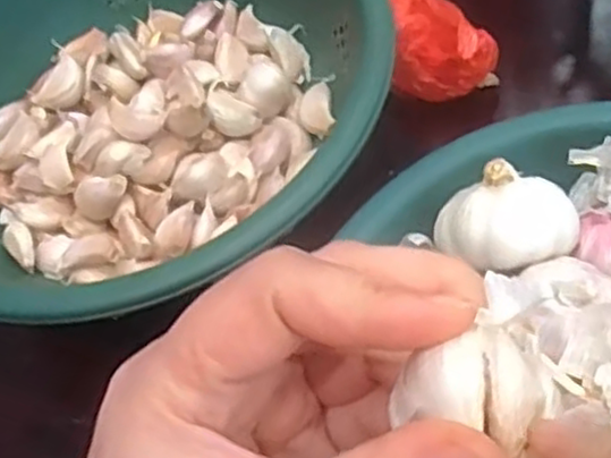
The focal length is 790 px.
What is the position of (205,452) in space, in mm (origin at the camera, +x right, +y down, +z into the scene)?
(-20, 45, 169)

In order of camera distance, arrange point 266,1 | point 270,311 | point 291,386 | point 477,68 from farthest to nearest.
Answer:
point 266,1, point 477,68, point 291,386, point 270,311

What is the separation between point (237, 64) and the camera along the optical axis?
40.3 centimetres

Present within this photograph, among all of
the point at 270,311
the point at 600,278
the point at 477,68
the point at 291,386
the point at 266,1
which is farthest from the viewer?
the point at 266,1

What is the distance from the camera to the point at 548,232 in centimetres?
25.8

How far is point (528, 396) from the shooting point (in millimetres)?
153

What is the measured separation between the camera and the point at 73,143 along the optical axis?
387 millimetres

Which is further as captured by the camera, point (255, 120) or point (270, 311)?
point (255, 120)

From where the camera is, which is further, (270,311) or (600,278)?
(600,278)

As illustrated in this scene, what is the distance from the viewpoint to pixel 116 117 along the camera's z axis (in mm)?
382

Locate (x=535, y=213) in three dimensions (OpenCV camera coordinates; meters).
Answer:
(0.077, -0.005, 0.257)

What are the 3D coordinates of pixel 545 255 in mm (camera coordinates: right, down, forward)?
(81, 9, 260)

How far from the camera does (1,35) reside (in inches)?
16.18

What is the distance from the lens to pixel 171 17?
42.8cm

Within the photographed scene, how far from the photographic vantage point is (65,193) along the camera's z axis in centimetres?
37.5

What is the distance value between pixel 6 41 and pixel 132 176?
0.353 feet

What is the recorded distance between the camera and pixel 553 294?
0.245 metres

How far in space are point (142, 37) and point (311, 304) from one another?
0.308 metres

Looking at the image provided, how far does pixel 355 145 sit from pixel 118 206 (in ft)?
0.419

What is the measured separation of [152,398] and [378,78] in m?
0.183

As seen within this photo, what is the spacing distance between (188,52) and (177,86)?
0.068 feet

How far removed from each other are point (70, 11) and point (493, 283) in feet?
1.075

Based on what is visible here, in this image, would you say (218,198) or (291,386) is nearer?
(291,386)
